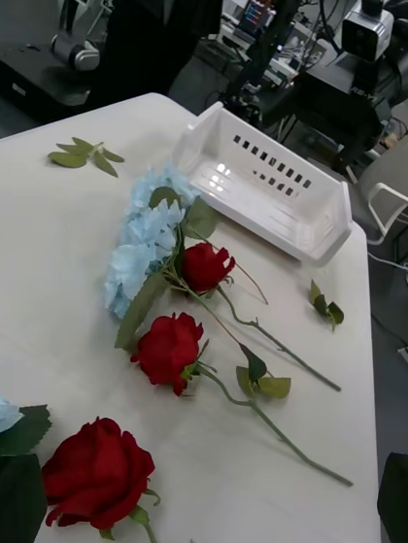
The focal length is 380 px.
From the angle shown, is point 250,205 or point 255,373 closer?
point 255,373

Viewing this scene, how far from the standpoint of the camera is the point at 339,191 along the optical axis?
900mm

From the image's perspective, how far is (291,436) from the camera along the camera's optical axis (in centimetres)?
47.1

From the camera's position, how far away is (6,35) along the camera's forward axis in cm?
270.0

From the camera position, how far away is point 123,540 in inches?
12.51

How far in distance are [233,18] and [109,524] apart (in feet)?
11.101

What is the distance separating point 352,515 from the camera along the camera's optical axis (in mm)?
430

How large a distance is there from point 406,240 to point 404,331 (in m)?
1.563

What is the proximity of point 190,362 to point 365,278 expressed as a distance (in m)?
0.611

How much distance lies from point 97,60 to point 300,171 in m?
1.923

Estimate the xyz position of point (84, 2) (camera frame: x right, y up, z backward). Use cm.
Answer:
(-62.2, 139.9, -199.2)

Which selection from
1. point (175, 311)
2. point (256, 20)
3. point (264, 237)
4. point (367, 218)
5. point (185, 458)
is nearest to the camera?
point (185, 458)

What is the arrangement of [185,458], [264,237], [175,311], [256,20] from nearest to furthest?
[185,458], [175,311], [264,237], [256,20]

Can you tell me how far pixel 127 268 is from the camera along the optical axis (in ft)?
1.421

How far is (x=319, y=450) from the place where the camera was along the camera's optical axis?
1.556 feet

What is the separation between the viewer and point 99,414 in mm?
384

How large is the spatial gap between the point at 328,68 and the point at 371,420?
0.480m

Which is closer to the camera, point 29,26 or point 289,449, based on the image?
point 289,449

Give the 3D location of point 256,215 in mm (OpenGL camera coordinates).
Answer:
(116, 123, -832)

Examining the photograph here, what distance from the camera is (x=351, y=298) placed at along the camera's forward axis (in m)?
0.781

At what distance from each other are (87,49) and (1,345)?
2.338 m

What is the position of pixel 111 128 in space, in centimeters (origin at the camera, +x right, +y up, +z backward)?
(-19.7, 30.5, -81.9)

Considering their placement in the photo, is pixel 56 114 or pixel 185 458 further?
pixel 56 114
